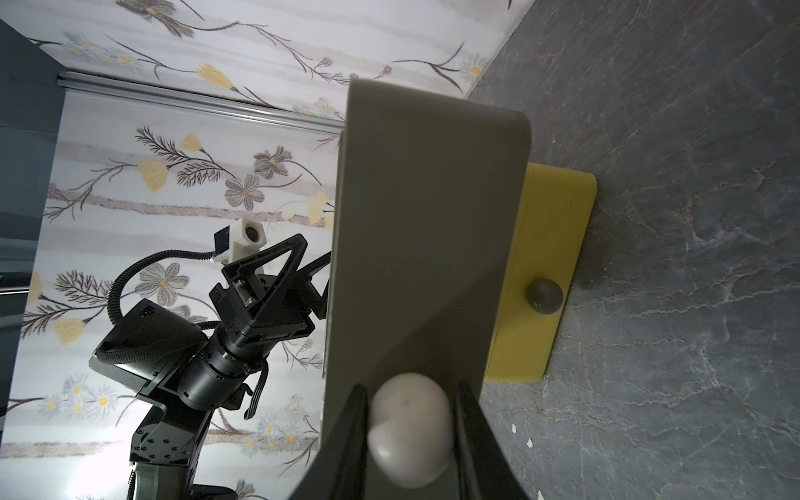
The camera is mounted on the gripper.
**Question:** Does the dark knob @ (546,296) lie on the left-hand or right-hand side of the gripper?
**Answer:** Looks like right.

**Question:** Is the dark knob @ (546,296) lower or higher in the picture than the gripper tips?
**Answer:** In the picture, the dark knob @ (546,296) appears higher than the gripper tips.

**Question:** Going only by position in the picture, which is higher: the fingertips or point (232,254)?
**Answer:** Point (232,254) is higher in the picture.

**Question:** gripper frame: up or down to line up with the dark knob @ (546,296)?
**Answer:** It's down in the gripper's frame.

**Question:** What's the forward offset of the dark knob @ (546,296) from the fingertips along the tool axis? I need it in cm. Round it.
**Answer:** 13 cm or so.

